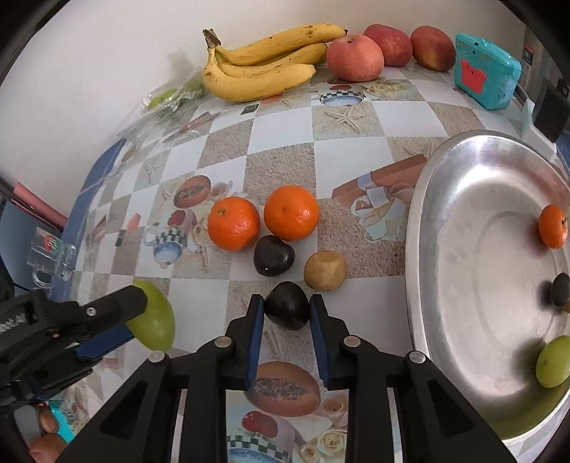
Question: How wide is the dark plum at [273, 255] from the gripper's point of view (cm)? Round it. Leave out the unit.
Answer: 3

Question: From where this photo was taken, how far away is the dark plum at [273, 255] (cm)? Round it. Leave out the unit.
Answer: 14

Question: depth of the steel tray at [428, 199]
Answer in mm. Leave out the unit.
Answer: 106

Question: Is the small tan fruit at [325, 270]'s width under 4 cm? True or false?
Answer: True

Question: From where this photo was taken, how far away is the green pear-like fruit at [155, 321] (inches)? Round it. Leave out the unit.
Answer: 5

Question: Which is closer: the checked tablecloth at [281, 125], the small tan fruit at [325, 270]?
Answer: small tan fruit

